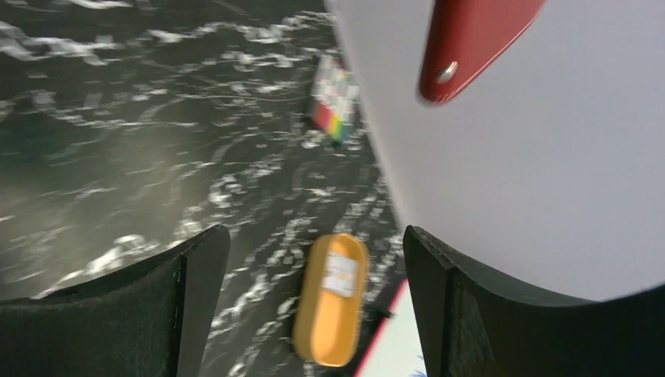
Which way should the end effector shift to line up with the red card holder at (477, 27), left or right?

right

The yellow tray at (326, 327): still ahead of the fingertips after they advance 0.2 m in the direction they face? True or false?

false

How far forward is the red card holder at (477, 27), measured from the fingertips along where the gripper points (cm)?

approximately 3.4 cm

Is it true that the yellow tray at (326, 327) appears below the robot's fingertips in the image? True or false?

true

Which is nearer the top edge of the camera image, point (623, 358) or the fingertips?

the fingertips

